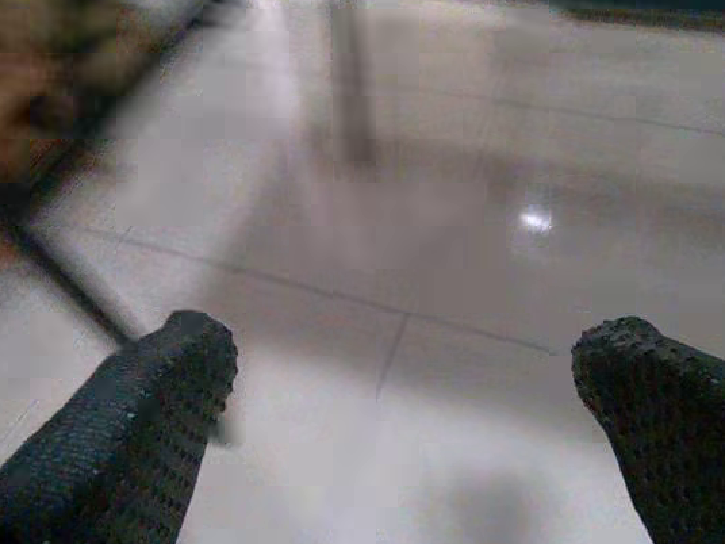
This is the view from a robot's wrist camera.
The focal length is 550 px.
[request] How far from the camera would you say the spot at [413, 196] is?
[reply] 92.7 cm
[request] What's the distance to the pale tiled floor seen at [430, 237] from the camera position?
[reply] 88.3 cm
[request] Compute the depth of the spot at [533, 518] in camera coordinates.
[reply] 64.0 cm
[request] Which would the camera see as farther away: the spot at [173, 275] or the spot at [371, 422]?
[reply] The spot at [173, 275]
[request] Is the spot at [332, 330] less than 30 cm from the camera?
[reply] No
[request] The spot at [533, 518] to the pale tiled floor seen at [430, 237], how far?
[reply] 43.6 cm
